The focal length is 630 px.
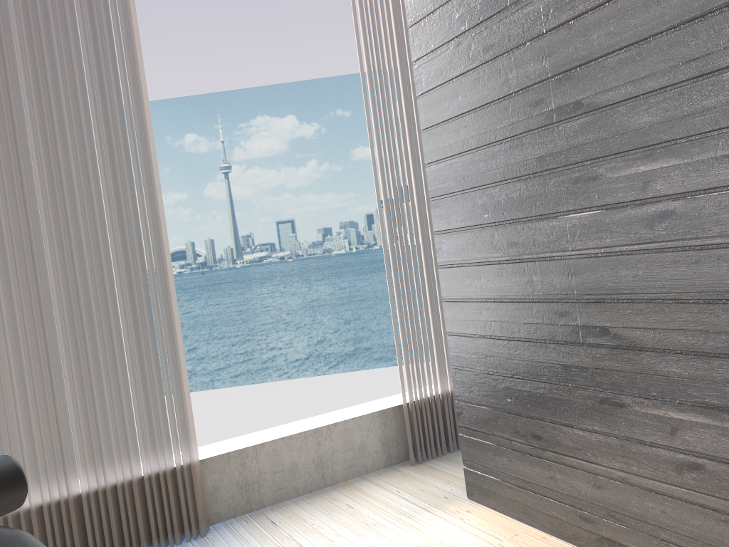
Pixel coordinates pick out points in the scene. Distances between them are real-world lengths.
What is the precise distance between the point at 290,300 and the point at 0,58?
29.7 metres

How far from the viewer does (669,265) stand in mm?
1533

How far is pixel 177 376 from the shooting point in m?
2.37

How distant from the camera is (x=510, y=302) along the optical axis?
2044 millimetres

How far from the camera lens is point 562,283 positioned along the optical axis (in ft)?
6.03

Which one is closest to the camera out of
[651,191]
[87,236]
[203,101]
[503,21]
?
[651,191]

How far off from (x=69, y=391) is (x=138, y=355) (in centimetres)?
25

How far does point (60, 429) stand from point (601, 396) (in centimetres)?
174

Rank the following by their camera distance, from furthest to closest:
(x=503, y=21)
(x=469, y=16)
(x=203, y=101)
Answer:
1. (x=203, y=101)
2. (x=469, y=16)
3. (x=503, y=21)

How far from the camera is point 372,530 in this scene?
222 cm

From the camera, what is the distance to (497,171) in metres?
2.01

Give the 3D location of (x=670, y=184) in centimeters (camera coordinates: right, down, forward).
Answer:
(73, -21, 150)

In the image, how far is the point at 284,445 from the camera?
261 cm

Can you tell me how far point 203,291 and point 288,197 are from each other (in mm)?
6354

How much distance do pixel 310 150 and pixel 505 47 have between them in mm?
30139

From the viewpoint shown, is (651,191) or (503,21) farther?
(503,21)

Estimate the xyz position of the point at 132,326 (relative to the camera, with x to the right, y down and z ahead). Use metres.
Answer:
(-0.83, 0.19, 2.26)

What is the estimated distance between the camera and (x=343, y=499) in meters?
2.54

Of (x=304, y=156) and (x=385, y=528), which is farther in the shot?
(x=304, y=156)

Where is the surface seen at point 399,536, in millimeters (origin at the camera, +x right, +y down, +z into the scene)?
(120, 894, 2146)

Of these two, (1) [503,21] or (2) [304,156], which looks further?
(2) [304,156]

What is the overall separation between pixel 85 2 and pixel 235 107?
1201 inches

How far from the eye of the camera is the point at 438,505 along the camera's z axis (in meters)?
2.36
